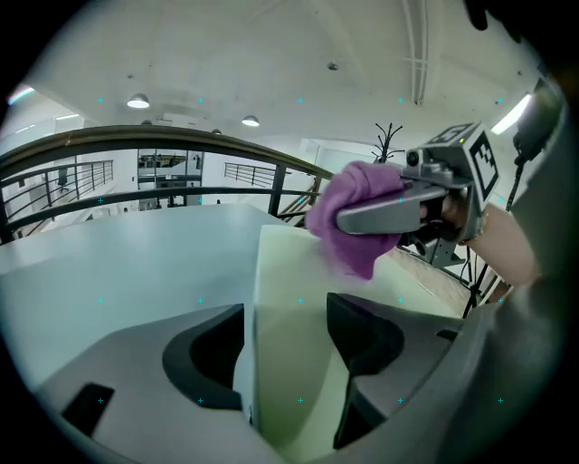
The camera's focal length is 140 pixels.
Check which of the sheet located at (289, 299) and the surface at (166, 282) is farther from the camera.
surface at (166, 282)
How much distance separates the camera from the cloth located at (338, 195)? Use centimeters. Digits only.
12.4
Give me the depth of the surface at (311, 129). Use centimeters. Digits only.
322.2
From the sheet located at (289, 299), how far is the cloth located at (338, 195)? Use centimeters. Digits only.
10.5
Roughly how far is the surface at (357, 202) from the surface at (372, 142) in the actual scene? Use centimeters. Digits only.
363.1
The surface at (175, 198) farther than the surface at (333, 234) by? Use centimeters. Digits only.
496.9
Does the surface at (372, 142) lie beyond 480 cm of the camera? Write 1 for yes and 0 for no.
0
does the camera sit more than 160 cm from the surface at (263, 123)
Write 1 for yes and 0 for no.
1
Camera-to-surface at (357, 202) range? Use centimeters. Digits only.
12.3
